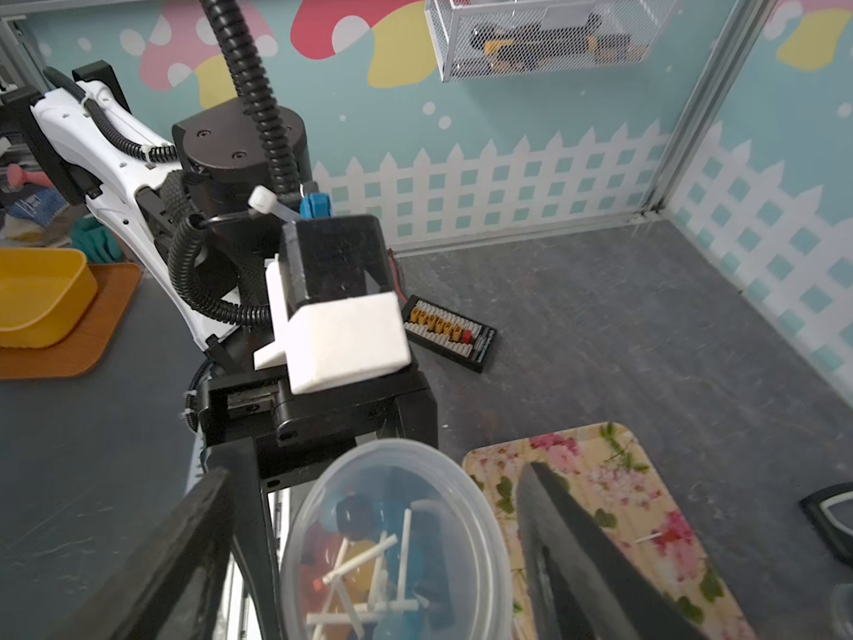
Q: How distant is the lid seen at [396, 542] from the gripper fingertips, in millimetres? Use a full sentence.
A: Measured from the fingertips, the lid seen at [396, 542] is 17 mm away.
